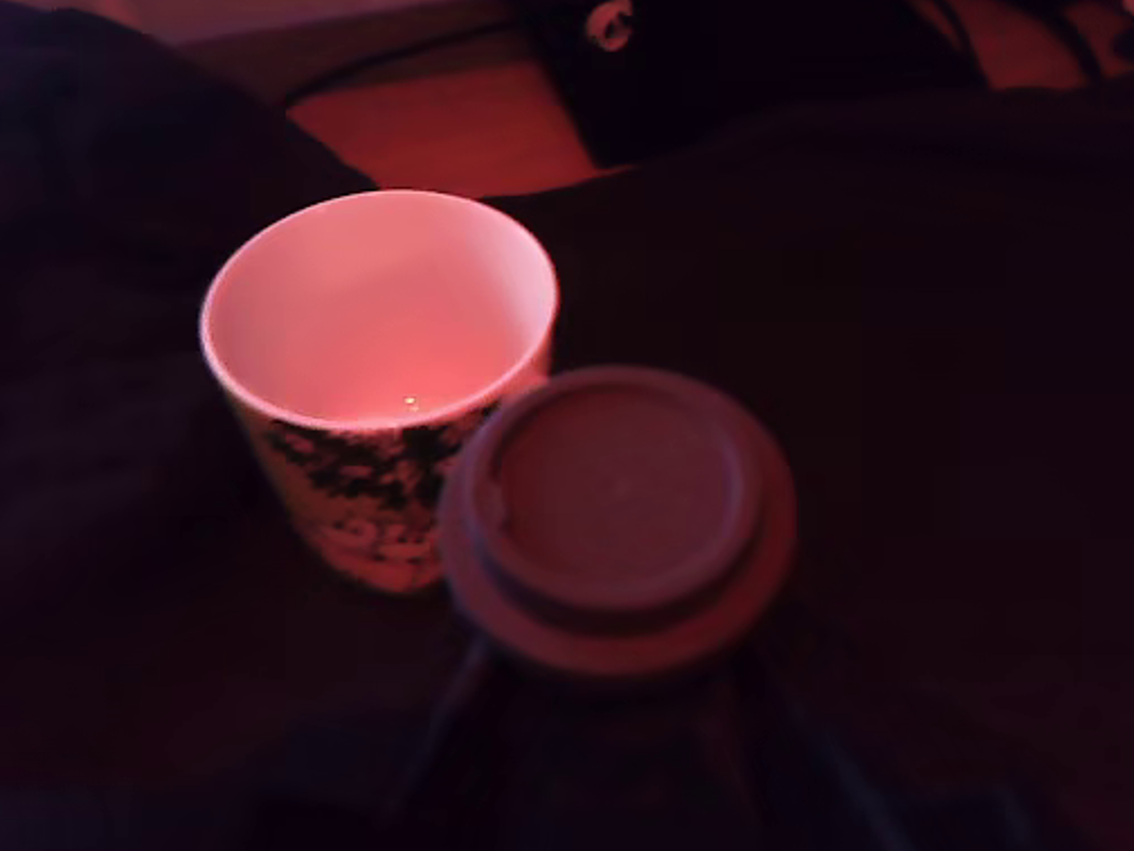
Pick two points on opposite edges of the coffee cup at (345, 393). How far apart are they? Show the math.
Physical span ≈ 8.9 cm
Endpoints: (287, 509), (447, 193)
Span in the image = √((447 - 287)² + (509 - 193)²) = 354 px
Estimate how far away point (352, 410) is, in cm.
29.0
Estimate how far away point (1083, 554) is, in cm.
28.0
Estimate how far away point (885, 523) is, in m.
0.287
